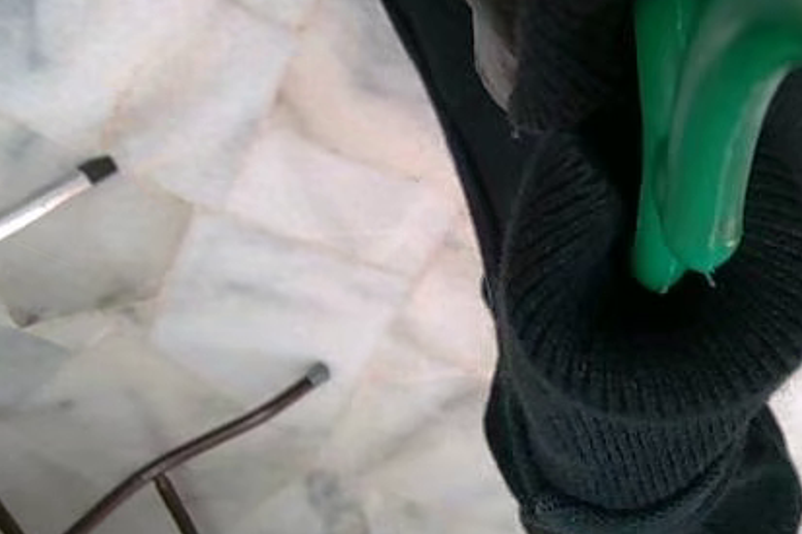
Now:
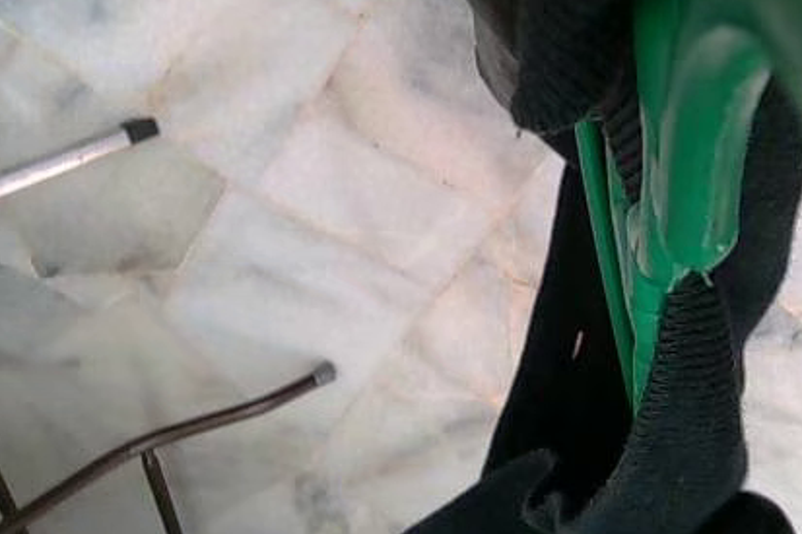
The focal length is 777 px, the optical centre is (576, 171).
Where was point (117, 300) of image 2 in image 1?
[102, 336]
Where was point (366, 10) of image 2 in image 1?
[305, 22]
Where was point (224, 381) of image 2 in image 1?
[221, 397]
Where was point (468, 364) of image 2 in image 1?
[455, 343]
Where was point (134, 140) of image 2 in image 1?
[94, 180]
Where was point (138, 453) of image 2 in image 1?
[150, 479]
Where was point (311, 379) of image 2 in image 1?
[306, 381]
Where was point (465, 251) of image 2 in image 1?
[436, 237]
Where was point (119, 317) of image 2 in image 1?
[107, 352]
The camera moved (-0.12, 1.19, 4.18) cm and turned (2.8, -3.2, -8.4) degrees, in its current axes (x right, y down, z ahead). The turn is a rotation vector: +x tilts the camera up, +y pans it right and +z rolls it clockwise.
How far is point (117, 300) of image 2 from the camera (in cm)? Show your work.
Match in image 1: (102, 336)
Lens distortion: small
Corrected for the turn = (102, 336) rotated by (-2.8, 3.2, 8.4) degrees = (134, 303)
Shift in x = 134 - 117 = 17 px
Pixels from centre = 134 - 576 = -442 px
Depth = (focal length × move right - pixels from centre × move ahead) / shift = (777 × (-0.12) - (-442) × 4.18) / 17 = (-93.24 - (-1847.56)) / 17 = 1754.32 / 17 = 103.2 cm
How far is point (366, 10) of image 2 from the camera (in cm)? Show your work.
Match in image 1: (305, 22)
Lens distortion: small
Corrected for the turn = (305, 22) rotated by (-2.8, 3.2, 8.4) degrees = (376, 29)
Shift in y = 29 - 10 = 19 px
Pixels from centre = 29 - 171 = -142 px
Depth = (focal length × move down - pixels from centre × move ahead) / shift = (777 × 1.19 - (-142) × 4.18) / 19 = (924.63 - (-593.56)) / 19 = 1518.19 / 19 = 79.9 cm
